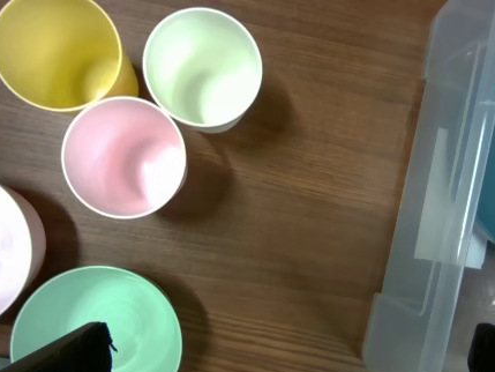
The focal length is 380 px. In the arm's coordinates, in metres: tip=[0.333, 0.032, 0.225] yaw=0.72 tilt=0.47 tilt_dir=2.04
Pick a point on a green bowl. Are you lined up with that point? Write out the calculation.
Green bowl: at (100, 294)
Spot straight below the gripper: (256, 247)
Offset right in the picture: about -0.130 m
Offset up in the picture: about -0.039 m
Picture right, in the arm's axes = (cos(yaw), sin(yaw)) = (cos(0.72), sin(0.72)) = (0.752, 0.659)
Picture up, in the arm's axes = (-sin(yaw), cos(yaw)) = (-0.659, 0.752)
Move = offset right * picture right + offset up * picture up = -0.130 * (0.752, 0.659) + (-0.039) * (-0.659, 0.752) = (-0.072, -0.115) m
New position = tip + move = (0.333, 0.032) + (-0.072, -0.115) = (0.261, -0.083) m
Distance to move = sqrt((-0.072)^2 + (-0.115)^2) = 0.136 m
Lined up (within 0.02 m)? 0.136 >= 0.02, so no
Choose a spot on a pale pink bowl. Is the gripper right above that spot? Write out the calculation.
Pale pink bowl: at (124, 154)
Spot straight below the gripper: (256, 247)
Offset right in the picture: about -0.110 m
Offset up in the picture: about 0.078 m
Picture right, in the arm's axes = (cos(yaw), sin(yaw)) = (cos(0.72), sin(0.72)) = (0.752, 0.659)
Picture up, in the arm's axes = (-sin(yaw), cos(yaw)) = (-0.659, 0.752)
Move = offset right * picture right + offset up * picture up = -0.110 * (0.752, 0.659) + 0.078 * (-0.659, 0.752) = (-0.134, -0.014) m
New position = tip + move = (0.333, 0.032) + (-0.134, -0.014) = (0.199, 0.018) m
Distance to move = sqrt((-0.134)^2 + (-0.014)^2) = 0.135 m
Lined up (within 0.02 m)? 0.135 >= 0.02, so no
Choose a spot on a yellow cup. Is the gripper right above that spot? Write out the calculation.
Yellow cup: at (62, 62)
Spot straight below the gripper: (256, 247)
Offset right in the picture: about -0.150 m
Offset up in the picture: about 0.144 m
Picture right, in the arm's axes = (cos(yaw), sin(yaw)) = (cos(0.72), sin(0.72)) = (0.752, 0.659)
Picture up, in the arm's axes = (-sin(yaw), cos(yaw)) = (-0.659, 0.752)
Move = offset right * picture right + offset up * picture up = -0.150 * (0.752, 0.659) + 0.144 * (-0.659, 0.752) = (-0.208, 0.009) m
New position = tip + move = (0.333, 0.032) + (-0.208, 0.009) = (0.125, 0.041) m
Distance to move = sqrt((-0.208)^2 + 0.009^2) = 0.208 m
Lined up (within 0.02 m)? 0.208 >= 0.02, so no
